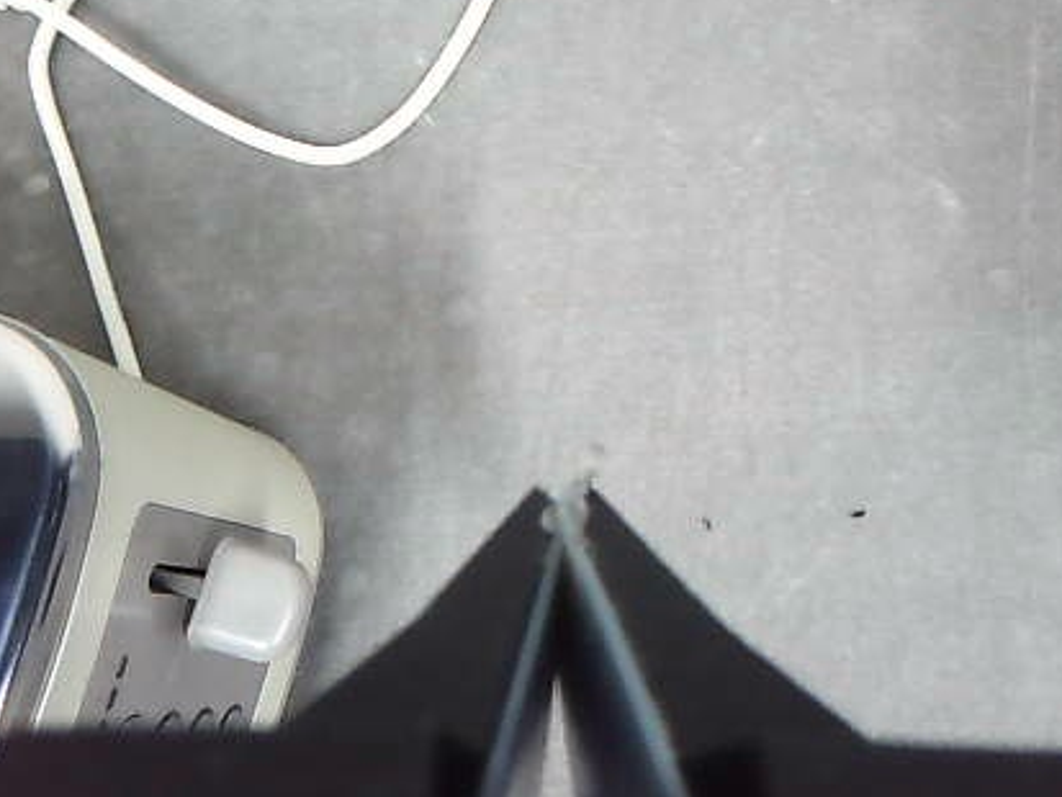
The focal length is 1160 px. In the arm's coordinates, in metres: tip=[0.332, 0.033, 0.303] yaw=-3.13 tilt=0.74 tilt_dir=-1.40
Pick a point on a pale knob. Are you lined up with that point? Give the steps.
Pale knob: at (245, 600)
Where the gripper would land if it went straight down: (695, 651)
Error right in the picture ≈ -0.100 m
Error up in the picture ≈ 0.003 m
Picture right, in the arm's axes = (cos(yaw), sin(yaw)) = (cos(-3.13), sin(-3.13)) = (-1.000, -0.012)
Picture up, in the arm's axes = (-sin(yaw), cos(yaw)) = (0.012, -1.000)
Move = error right × picture right + error up × picture up = -0.100 × (-1.000, -0.012) + 0.003 × (0.012, -1.000) = (0.100, -0.002) m
Target = tip + move = (0.332, 0.033) + (0.100, -0.002) = (0.432, 0.031) m
Length of the move = √(0.100² + (-0.002)²) = 0.100 m
Lined up (within 0.02 m)? 0.100 ≥ 0.02, so no
